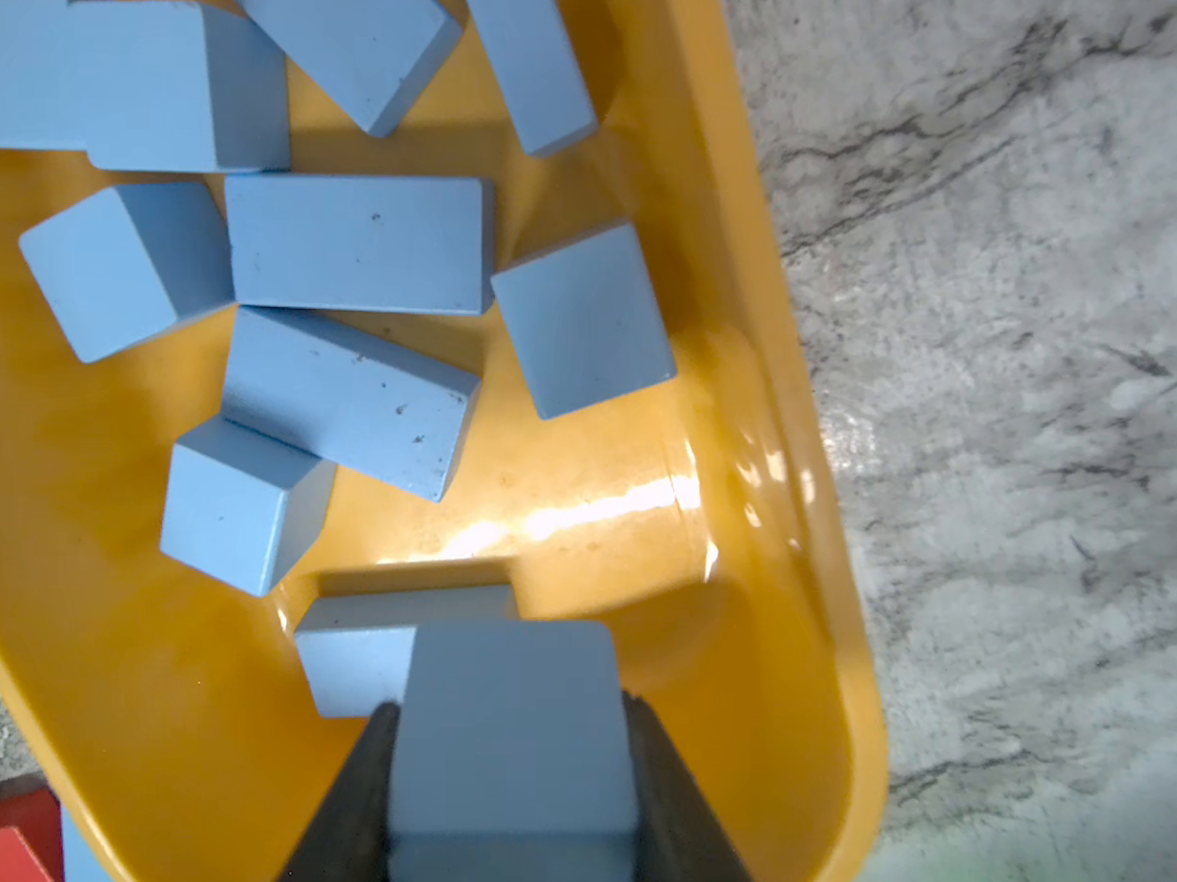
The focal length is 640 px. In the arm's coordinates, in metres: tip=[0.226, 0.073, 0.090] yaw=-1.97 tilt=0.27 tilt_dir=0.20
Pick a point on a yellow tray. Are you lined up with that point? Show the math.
Yellow tray: pixel (654, 508)
Where the gripper would land: (518, 744)
Gap right in the picture: about 0.024 m
Gap up in the picture: about 0.002 m
Picture right, in the arm's axes = (cos(yaw), sin(yaw)) = (cos(-1.97), sin(-1.97)) = (-0.389, -0.921)
Picture up, in the arm's axes = (-sin(yaw), cos(yaw)) = (0.921, -0.389)
Move = gap right * picture right + gap up * picture up = 0.024 * (-0.389, -0.921) + 0.002 * (0.921, -0.389) = (-0.007, -0.023) m
Goal = tip + move = (0.226, 0.073) + (-0.007, -0.023) = (0.219, 0.050) m
Distance to move = sqrt((-0.007)^2 + (-0.023)^2) = 0.024 m
Lined up (within 0.02 m)? 0.024 >= 0.02, so no
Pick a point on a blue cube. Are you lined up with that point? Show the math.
Blue cube: pixel (578, 302)
Where the gripper would land: (518, 744)
Gap right in the picture: about 0.005 m
Gap up in the picture: about 0.056 m
Picture right, in the arm's axes = (cos(yaw), sin(yaw)) = (cos(-1.97), sin(-1.97)) = (-0.389, -0.921)
Picture up, in the arm's axes = (-sin(yaw), cos(yaw)) = (0.921, -0.389)
Move = gap right * picture right + gap up * picture up = 0.005 * (-0.389, -0.921) + 0.056 * (0.921, -0.389) = (0.050, -0.026) m
Goal = tip + move = (0.226, 0.073) + (0.050, -0.026) = (0.276, 0.047) m
Distance to move = sqrt(0.050^2 + (-0.026)^2) = 0.056 m
Lined up (within 0.02 m)? 0.056 >= 0.02, so no
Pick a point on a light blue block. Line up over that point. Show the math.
Light blue block: pixel (337, 242)
Where the gripper would land: (518, 744)
Gap right in the picture: about -0.050 m
Gap up in the picture: about 0.066 m
Picture right, in the arm's axes = (cos(yaw), sin(yaw)) = (cos(-1.97), sin(-1.97)) = (-0.389, -0.921)
Picture up, in the arm's axes = (-sin(yaw), cos(yaw)) = (0.921, -0.389)
Move = gap right * picture right + gap up * picture up = -0.050 * (-0.389, -0.921) + 0.066 * (0.921, -0.389) = (0.080, 0.020) m
Goal = tip + move = (0.226, 0.073) + (0.080, 0.020) = (0.306, 0.093) m
Distance to move = sqrt(0.080^2 + 0.020^2) = 0.082 m
Lined up to begin with (within 0.02 m)? 0.082 >= 0.02, so no
